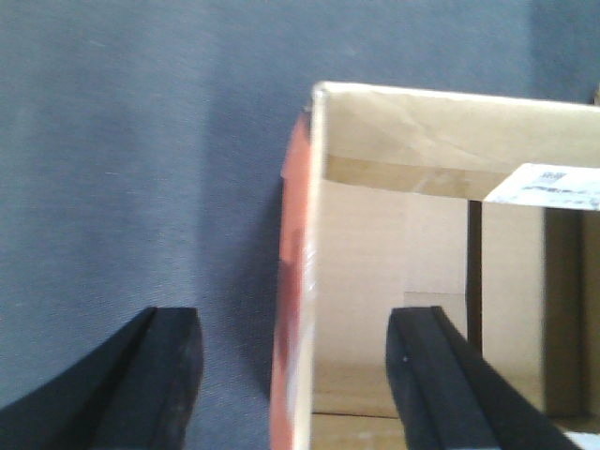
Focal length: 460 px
Say whether the white label located at <548, 186> is located less than 50 centimetres from the camera that shot this. Yes or no?

yes

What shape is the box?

The box is rectangular.

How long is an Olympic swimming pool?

An Olympic swimming pool is 50 metres long.

How much farther than the spot at pixel <440, 109> is the spot at pixel <258, 241> from the camera?

12.1 centimetres

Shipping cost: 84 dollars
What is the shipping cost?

The shipping cost is 84 dollars.

How far away does the spot at pixel <330, 239> sit from the point where this was shot?

30.0 centimetres

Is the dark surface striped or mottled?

Mottled

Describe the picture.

Two dark gripper fingers are held over an open cardboard box with a reddish-orange outer side, resting on a dark blue-grey surface.

